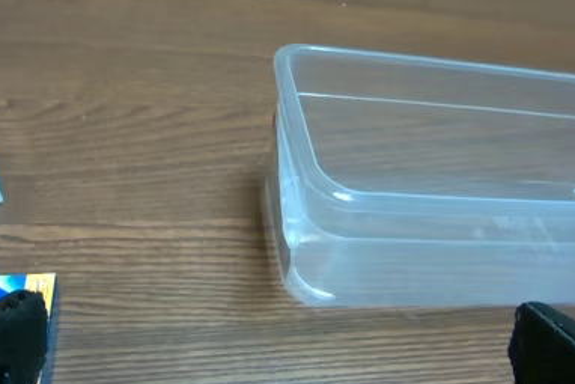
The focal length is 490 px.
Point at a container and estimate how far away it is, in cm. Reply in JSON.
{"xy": [480, 184], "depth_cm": 39.1}
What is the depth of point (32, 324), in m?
0.091
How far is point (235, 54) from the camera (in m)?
0.473
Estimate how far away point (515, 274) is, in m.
0.271
